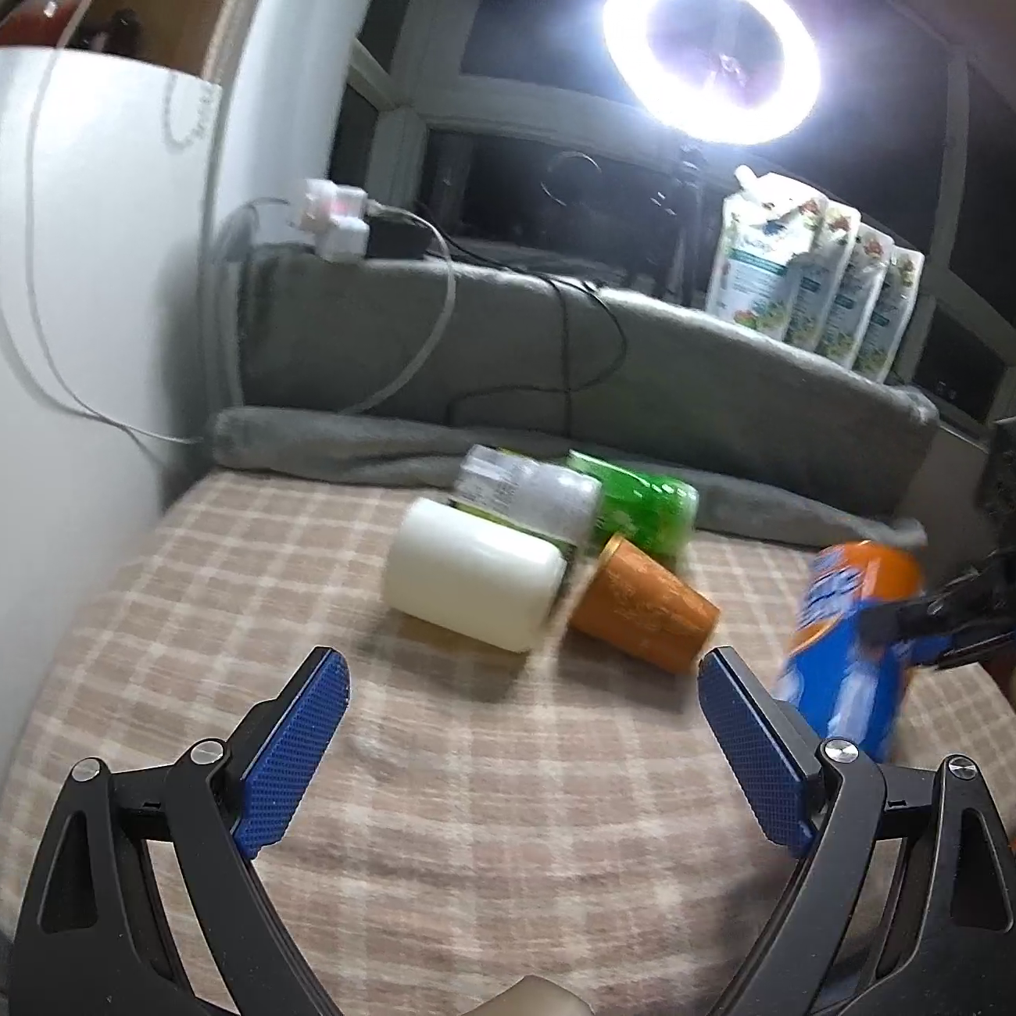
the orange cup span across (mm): 57
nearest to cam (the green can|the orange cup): orange cup
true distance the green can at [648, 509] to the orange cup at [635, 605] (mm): 125
